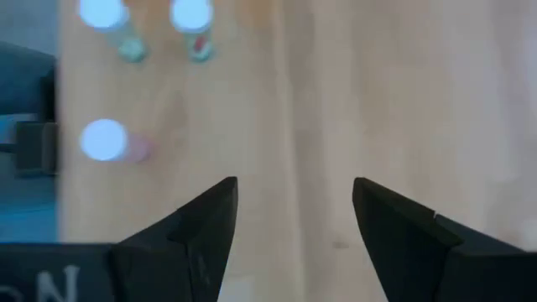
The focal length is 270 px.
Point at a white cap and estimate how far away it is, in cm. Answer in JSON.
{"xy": [103, 137], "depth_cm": 16.8}
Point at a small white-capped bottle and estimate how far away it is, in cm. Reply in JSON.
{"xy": [105, 15], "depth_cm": 17.6}
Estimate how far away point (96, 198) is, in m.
0.220
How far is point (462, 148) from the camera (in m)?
0.318
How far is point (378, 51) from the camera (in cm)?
31.8
